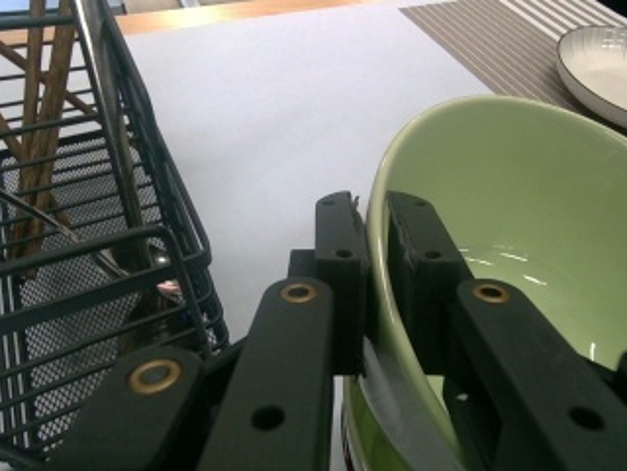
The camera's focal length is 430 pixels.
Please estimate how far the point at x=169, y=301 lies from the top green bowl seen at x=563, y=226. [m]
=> 0.172 metres
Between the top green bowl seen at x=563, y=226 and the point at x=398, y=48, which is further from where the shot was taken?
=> the point at x=398, y=48
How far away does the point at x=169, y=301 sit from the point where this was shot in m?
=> 0.189 metres
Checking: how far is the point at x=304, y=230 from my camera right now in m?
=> 0.285 metres
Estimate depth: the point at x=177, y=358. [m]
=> 0.062 metres
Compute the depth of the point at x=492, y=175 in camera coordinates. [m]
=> 0.167 metres
